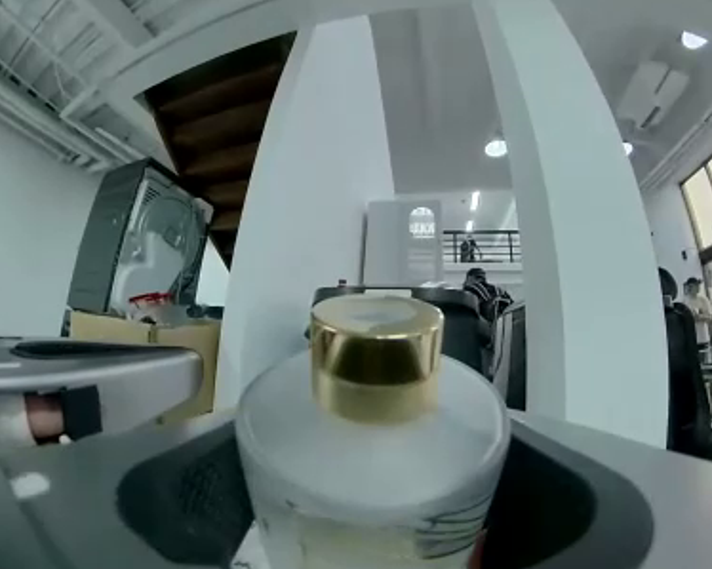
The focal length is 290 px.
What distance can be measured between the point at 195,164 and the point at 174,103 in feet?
1.672

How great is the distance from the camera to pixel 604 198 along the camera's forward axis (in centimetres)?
42.5

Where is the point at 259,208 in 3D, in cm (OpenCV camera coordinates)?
(-31.9, -25.0, 91.8)

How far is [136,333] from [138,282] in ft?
2.580

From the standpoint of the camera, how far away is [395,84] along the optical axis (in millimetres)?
4205

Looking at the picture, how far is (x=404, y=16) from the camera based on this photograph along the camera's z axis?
3.150 metres

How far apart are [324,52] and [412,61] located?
11.674 feet

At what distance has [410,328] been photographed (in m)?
0.061

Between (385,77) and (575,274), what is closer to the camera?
(575,274)

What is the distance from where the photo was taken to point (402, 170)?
19.436 ft

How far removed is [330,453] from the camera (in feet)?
0.189

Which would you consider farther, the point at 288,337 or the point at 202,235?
the point at 202,235

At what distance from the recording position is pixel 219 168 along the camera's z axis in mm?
2001

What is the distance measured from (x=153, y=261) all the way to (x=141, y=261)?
0.223 ft

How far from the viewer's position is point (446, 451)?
5.8cm

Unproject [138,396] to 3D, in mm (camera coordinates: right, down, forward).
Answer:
(-84, 44, 94)

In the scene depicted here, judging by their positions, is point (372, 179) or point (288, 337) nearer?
point (288, 337)

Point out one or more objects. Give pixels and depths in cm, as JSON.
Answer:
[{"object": "bottle", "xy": [366, 499], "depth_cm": 5.0}]
